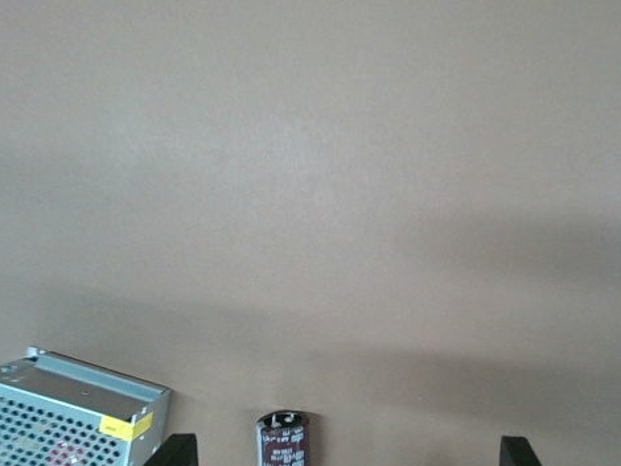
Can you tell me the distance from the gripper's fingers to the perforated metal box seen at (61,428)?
The fingertips are 8.2 in from the perforated metal box seen at (61,428).
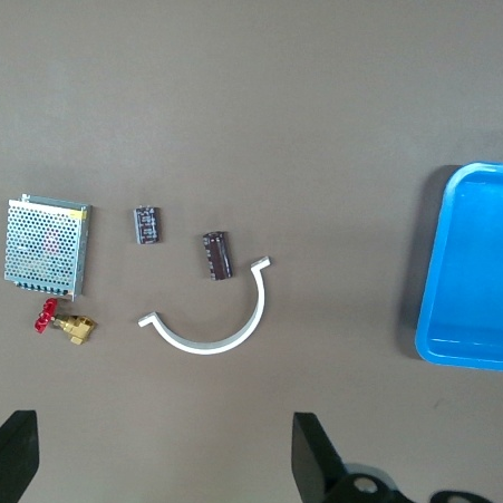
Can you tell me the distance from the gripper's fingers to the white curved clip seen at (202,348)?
The fingertips are 17.5 in from the white curved clip seen at (202,348).
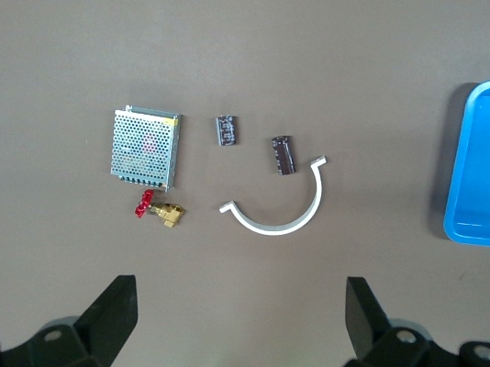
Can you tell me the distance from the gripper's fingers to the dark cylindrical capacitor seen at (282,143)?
The fingertips are 16.9 in from the dark cylindrical capacitor seen at (282,143).
